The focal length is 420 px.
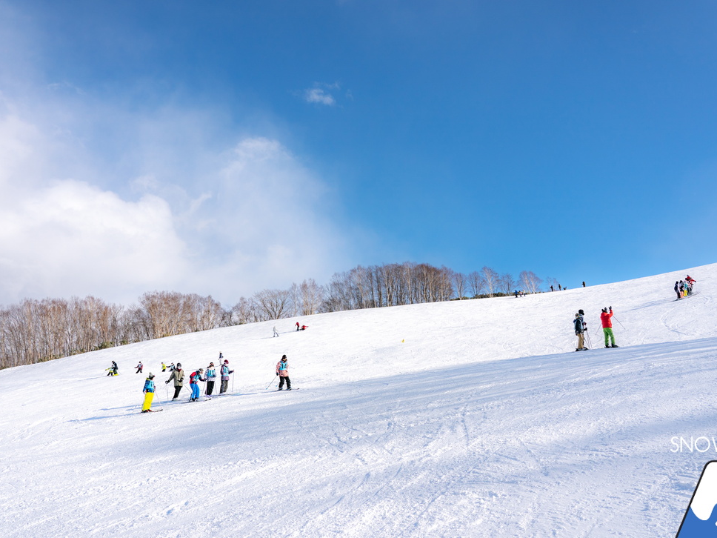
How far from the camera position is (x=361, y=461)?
21.1 ft

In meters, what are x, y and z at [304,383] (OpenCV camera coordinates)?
(-2.50, 5.10, 18.68)

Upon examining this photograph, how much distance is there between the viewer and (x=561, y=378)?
34.5 ft

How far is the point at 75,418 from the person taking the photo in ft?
50.8

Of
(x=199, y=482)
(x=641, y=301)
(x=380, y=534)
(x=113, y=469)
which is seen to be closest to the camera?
(x=380, y=534)

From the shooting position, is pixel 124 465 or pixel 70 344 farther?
pixel 70 344

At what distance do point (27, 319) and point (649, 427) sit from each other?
95.0m

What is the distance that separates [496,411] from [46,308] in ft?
297

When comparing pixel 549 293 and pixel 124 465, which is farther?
pixel 549 293

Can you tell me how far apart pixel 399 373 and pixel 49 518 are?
47.0 feet

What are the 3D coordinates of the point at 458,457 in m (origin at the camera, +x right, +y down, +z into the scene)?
(1.35, 2.61, 5.99)

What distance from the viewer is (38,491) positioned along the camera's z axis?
702 centimetres

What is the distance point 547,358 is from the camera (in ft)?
51.6

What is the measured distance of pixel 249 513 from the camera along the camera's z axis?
197 inches

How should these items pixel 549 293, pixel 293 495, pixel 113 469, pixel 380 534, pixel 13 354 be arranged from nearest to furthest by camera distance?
pixel 380 534 < pixel 293 495 < pixel 113 469 < pixel 549 293 < pixel 13 354

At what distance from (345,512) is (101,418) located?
14201 millimetres

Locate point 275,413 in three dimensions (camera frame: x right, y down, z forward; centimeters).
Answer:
(-234, 401, 1165)

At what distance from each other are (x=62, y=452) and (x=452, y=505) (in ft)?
33.3

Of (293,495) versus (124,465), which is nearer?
(293,495)

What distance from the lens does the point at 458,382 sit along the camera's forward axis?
12.5 meters

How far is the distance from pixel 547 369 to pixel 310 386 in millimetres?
9121

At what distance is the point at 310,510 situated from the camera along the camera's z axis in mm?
4809

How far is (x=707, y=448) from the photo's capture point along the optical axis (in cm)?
500
